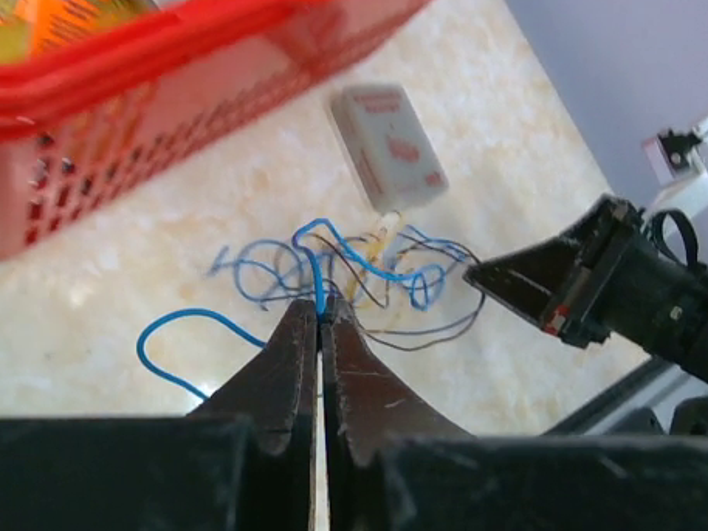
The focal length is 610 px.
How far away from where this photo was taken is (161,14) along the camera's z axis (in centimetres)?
17.8

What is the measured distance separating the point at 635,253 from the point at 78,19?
351 mm

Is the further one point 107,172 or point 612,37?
point 612,37

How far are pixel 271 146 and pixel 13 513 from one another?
469mm

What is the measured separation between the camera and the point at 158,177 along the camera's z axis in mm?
425

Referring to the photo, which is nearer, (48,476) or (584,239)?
(48,476)

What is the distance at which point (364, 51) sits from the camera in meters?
0.508

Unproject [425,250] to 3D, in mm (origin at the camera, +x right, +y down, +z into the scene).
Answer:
(61, -14, 530)

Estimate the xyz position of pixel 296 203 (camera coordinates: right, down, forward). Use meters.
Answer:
(-0.046, -0.049, 0.478)

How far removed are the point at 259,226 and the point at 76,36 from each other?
0.183 m

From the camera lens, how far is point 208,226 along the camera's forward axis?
432mm

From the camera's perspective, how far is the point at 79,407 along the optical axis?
34.9 centimetres

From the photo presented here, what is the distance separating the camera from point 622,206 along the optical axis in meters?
0.388

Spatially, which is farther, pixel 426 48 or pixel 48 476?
pixel 426 48

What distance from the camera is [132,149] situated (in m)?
0.303

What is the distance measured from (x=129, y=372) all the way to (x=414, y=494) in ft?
1.218

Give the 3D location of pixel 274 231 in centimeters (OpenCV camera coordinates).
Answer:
(-6.1, -2.6, 45.9)

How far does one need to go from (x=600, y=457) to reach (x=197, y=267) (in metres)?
0.402

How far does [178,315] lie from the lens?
0.399 metres

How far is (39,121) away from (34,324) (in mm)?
227

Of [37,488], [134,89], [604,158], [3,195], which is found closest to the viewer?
[37,488]

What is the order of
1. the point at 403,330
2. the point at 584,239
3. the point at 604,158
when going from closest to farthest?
the point at 584,239 < the point at 403,330 < the point at 604,158

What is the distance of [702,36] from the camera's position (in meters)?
0.654
